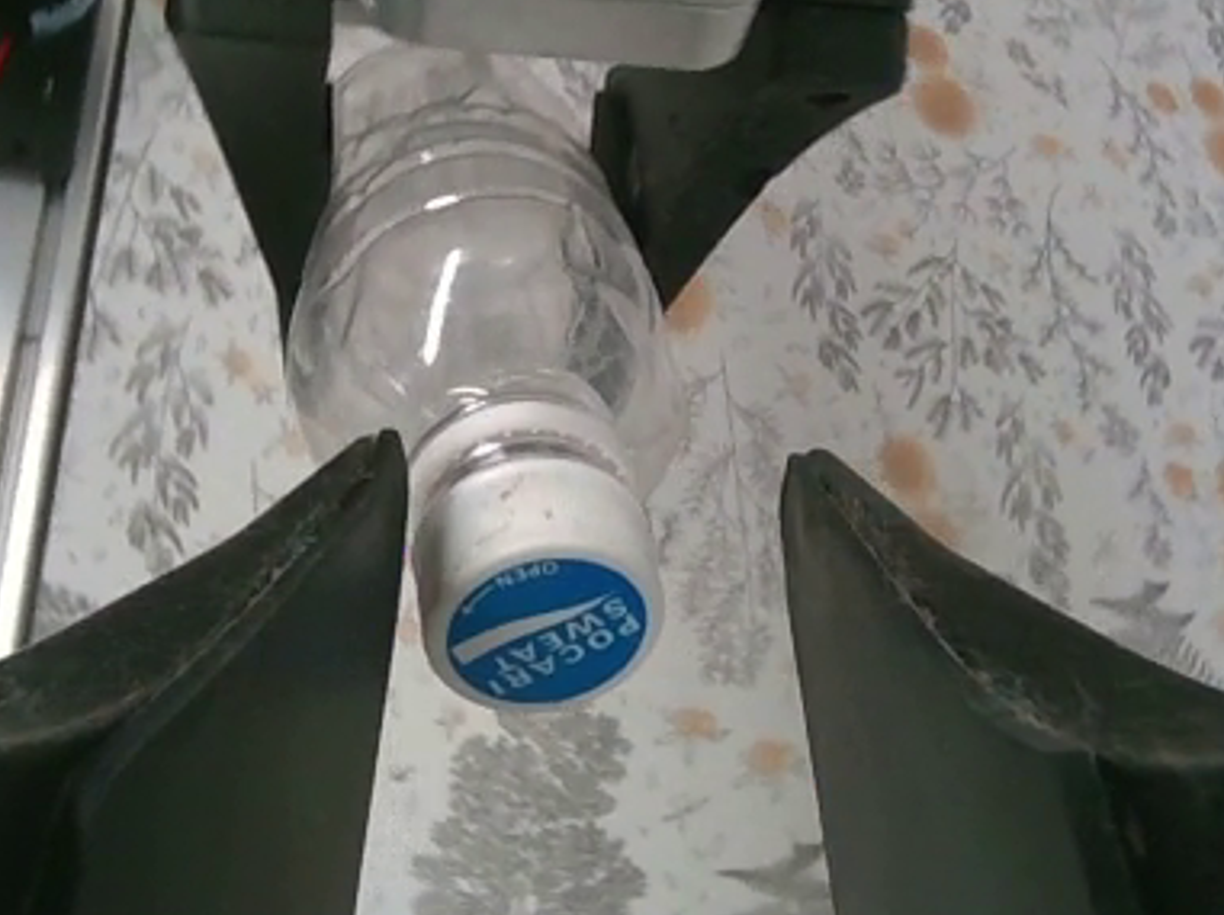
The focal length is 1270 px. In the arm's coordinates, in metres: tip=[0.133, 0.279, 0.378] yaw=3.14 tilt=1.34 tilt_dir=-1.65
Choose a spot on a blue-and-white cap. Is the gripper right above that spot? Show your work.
Blue-and-white cap: pixel (541, 621)
Going straight down, the gripper lands at: (588, 475)
Gap right in the picture ≈ -0.003 m
Gap up in the picture ≈ -0.016 m
Picture right, in the arm's axes = (cos(yaw), sin(yaw)) = (cos(3.14), sin(3.14)) = (-1.000, 0.002)
Picture up, in the arm's axes = (-sin(yaw), cos(yaw)) = (-0.002, -1.000)
Move = gap right × picture right + gap up × picture up = -0.003 × (-1.000, 0.002) + (-0.016) × (-0.002, -1.000) = (0.003, 0.016) m
Goal = tip + move = (0.133, 0.279) + (0.003, 0.016) = (0.136, 0.295) m
Length of the move = √(0.003² + 0.016²) = 0.016 m
Lined up (within 0.02 m)? 0.016 < 0.02, so yes
